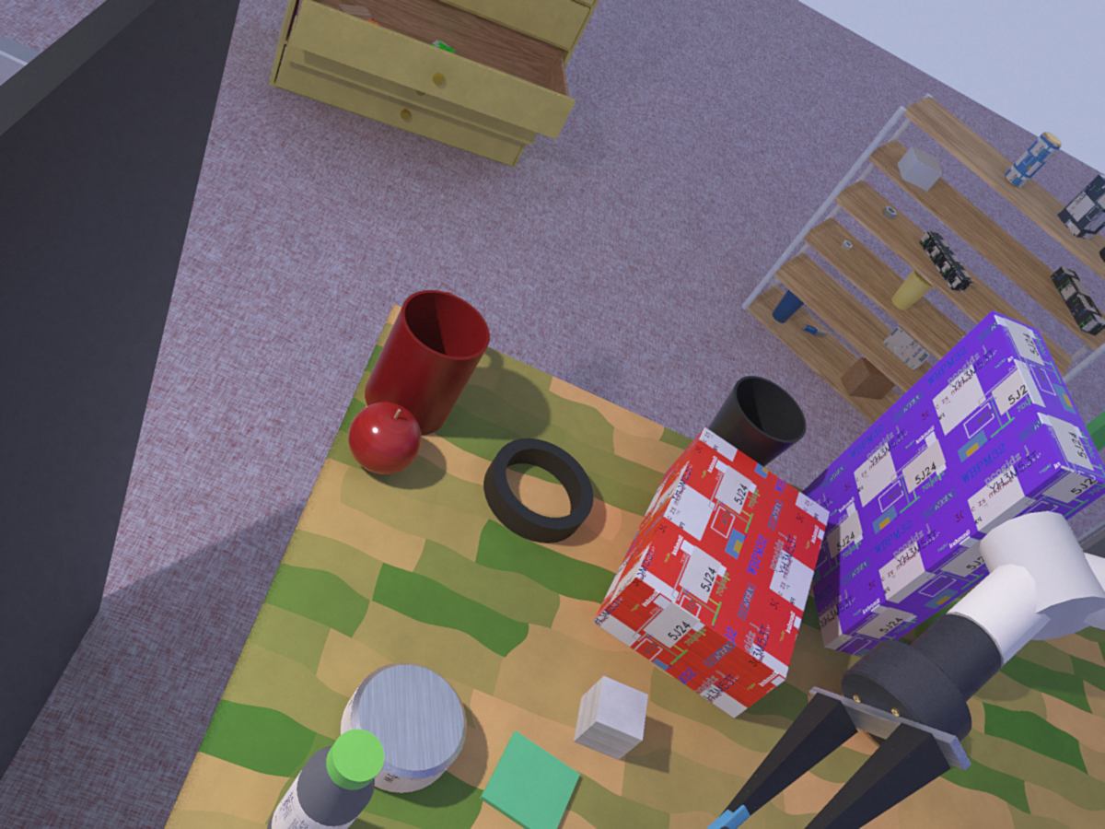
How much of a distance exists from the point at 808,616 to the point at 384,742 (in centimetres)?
47.6

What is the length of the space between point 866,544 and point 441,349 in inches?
17.51

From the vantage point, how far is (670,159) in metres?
3.251

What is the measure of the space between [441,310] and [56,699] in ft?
3.122

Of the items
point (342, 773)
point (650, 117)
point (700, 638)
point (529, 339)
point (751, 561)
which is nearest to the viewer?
point (342, 773)

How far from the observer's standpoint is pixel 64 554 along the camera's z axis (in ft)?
3.594

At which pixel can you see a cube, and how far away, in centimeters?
[610,718], 75.4 centimeters

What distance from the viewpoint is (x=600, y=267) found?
105.78 inches

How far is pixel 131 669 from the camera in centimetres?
148.8

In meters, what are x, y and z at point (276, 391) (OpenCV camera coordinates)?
(-0.543, -0.044, 1.939)

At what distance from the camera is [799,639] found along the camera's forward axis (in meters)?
0.948

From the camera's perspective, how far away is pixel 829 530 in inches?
39.50

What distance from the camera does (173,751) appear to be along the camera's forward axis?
1441 millimetres

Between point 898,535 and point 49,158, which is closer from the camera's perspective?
point 49,158

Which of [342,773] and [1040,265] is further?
[1040,265]

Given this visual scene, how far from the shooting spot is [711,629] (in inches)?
31.61

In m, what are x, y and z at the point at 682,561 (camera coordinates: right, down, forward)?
(0.111, 0.125, 0.836)

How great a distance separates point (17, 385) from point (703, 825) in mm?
608
